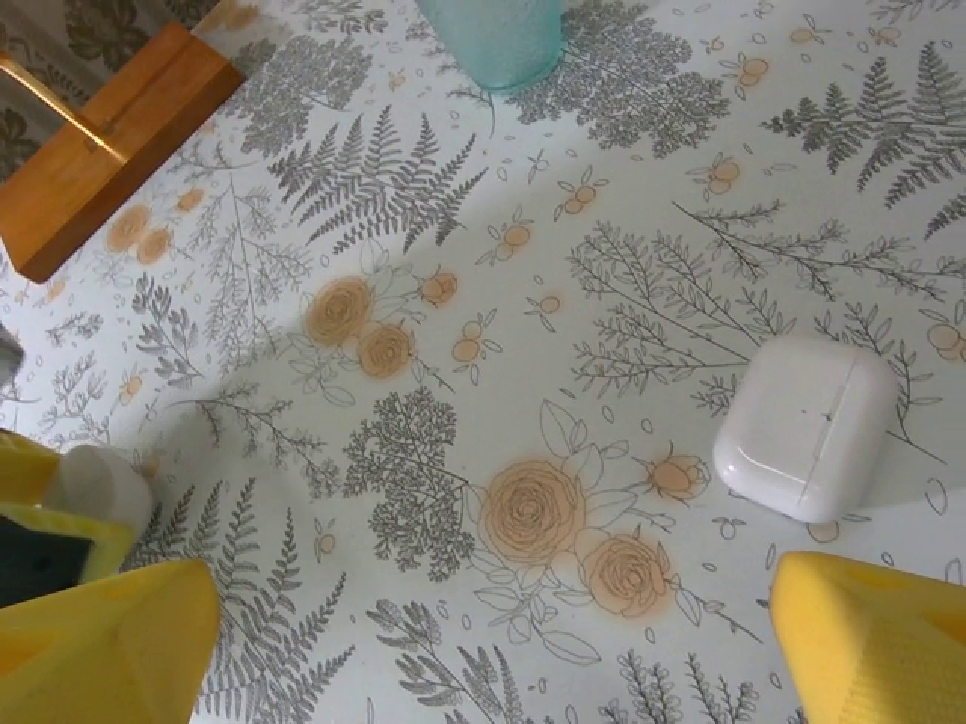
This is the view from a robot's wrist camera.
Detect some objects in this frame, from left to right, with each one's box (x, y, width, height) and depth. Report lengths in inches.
- wooden napkin holder: [0, 24, 245, 258], 17.1 in
- teal glass cup: [417, 0, 146, 94], 11.4 in
- white earbuds case: [714, 336, 184, 187], 7.1 in

